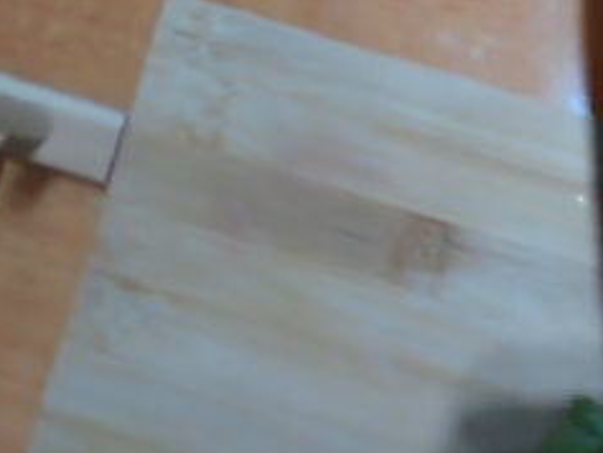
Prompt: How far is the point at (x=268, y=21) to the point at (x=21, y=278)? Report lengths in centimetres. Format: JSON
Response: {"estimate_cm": 10.0}

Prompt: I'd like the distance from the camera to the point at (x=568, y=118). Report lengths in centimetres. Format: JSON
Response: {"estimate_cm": 28.2}

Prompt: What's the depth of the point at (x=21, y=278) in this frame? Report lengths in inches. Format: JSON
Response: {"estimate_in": 13.1}

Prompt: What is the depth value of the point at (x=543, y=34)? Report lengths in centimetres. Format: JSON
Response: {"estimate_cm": 30.1}

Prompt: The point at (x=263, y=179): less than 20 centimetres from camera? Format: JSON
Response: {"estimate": false}

